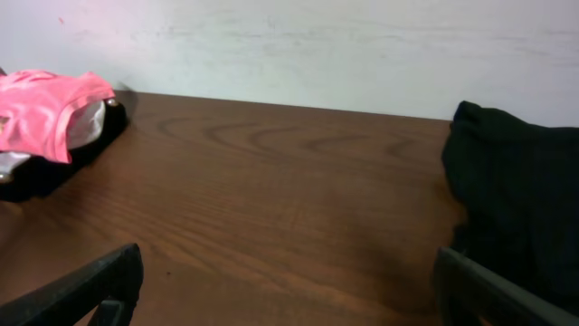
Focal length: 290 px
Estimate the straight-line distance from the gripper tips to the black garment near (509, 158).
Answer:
0.414 m
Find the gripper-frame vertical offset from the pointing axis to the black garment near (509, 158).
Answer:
down: 0.084 m
